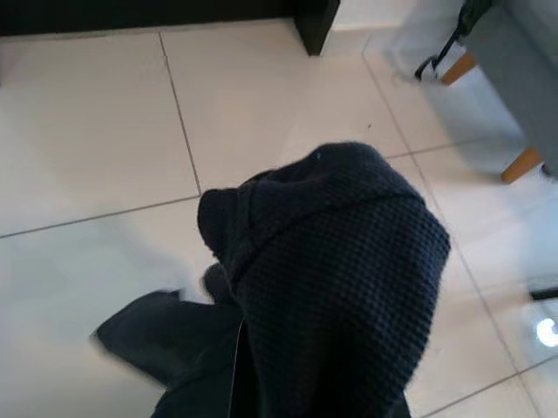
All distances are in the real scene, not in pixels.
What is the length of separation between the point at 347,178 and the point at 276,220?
16 mm

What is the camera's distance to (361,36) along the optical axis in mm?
1026

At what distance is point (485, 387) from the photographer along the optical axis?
768mm

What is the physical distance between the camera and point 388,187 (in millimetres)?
66

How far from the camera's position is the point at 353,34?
3.337ft

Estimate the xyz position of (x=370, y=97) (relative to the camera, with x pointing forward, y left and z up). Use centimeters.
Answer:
(98.3, -24.2, 30.9)

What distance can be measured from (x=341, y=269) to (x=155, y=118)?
90.2cm

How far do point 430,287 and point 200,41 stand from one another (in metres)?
1.001

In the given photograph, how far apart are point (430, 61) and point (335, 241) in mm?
1170

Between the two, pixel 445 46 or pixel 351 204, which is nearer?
pixel 351 204

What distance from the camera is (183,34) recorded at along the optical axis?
0.904m

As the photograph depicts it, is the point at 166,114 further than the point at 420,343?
Yes

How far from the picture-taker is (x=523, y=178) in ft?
3.301

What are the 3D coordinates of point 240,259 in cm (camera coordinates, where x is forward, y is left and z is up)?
(7.0, 0.8, -1.0)

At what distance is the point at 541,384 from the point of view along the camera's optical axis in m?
0.808

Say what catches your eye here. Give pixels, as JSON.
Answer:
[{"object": "dark knit garment", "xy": [339, 279]}]

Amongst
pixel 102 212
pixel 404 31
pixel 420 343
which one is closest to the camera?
pixel 420 343

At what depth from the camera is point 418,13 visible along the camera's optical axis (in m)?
0.999
